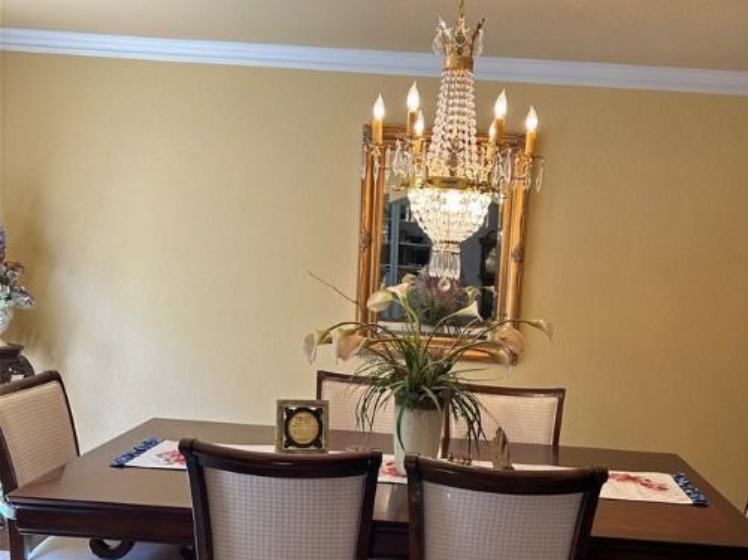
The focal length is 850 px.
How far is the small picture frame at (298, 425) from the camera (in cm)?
267.0
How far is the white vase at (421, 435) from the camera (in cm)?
268.4
